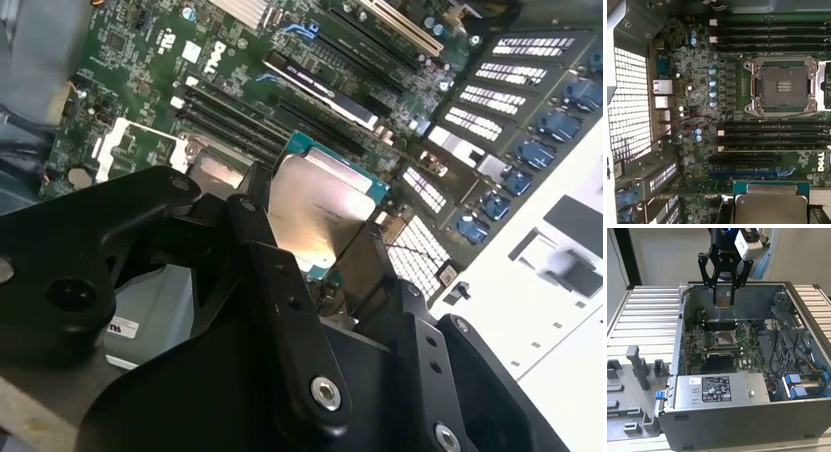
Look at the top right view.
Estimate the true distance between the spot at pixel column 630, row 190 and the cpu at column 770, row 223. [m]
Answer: 0.152 m
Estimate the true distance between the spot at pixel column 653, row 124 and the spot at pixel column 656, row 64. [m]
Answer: 0.076 m
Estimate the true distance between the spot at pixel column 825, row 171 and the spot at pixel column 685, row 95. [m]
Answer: 0.212 m
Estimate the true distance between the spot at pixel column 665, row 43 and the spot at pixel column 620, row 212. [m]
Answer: 0.202 m
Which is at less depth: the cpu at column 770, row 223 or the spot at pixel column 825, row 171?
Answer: the cpu at column 770, row 223
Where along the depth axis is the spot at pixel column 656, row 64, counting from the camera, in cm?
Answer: 34.9 cm
